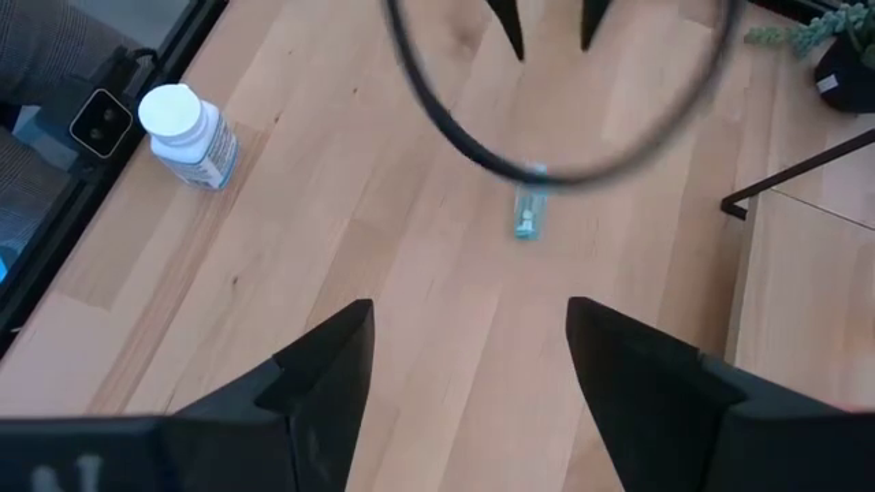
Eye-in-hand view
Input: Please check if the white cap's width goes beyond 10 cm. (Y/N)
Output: N
